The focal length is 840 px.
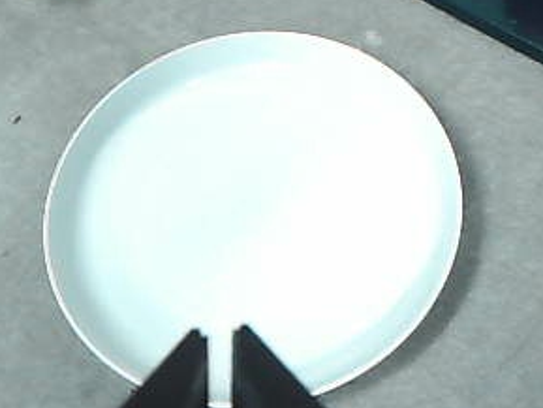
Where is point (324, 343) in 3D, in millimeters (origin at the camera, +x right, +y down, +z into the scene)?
(21, 57, 356)

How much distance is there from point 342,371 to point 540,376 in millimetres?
76

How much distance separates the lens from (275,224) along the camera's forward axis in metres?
0.384

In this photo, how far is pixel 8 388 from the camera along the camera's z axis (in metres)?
0.368

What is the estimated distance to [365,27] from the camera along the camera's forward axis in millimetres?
432

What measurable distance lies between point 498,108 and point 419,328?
0.374 feet

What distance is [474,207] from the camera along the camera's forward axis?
379 millimetres

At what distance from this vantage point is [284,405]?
9.8 cm

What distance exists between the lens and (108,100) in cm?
40.7

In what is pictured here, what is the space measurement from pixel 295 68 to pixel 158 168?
0.274 ft

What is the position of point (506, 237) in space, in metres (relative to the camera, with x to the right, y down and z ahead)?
(0.100, 0.014, 0.371)

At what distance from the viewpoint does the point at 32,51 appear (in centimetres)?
45.5

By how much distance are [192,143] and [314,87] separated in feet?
0.215

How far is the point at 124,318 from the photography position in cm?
36.9

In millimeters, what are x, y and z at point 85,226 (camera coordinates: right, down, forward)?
(-86, 11, 390)

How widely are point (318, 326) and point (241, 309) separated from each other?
0.034 metres

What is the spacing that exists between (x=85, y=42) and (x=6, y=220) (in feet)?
0.363

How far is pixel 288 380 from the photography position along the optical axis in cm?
10.5
